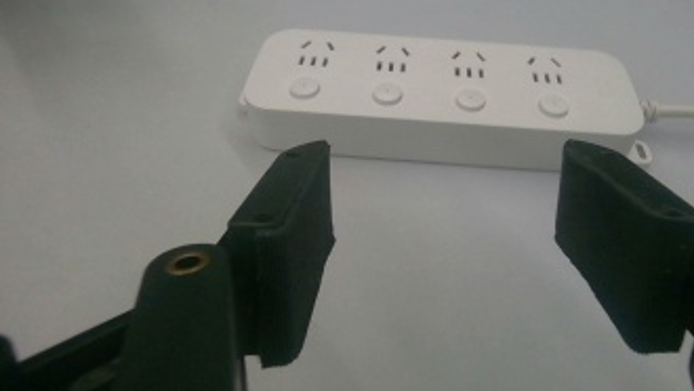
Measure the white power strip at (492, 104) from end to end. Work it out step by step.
Actual size ~ 19.9 cm
Edges: (245, 87), (642, 115)
Apparent size = sqrt((642 - 245)**2 + (115 - 87)**2) = 398 px
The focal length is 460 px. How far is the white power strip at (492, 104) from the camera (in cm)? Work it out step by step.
Depth = focal length * actual size / apparent size = 460 * 19.9 / 398 = 23.0 cm
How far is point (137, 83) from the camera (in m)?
0.275
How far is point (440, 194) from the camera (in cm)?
23.0
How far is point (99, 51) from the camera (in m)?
0.294
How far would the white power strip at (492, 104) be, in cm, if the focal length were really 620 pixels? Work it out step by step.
Depth = focal length * actual size / apparent size = 620 * 19.9 / 398 = 31.0 cm
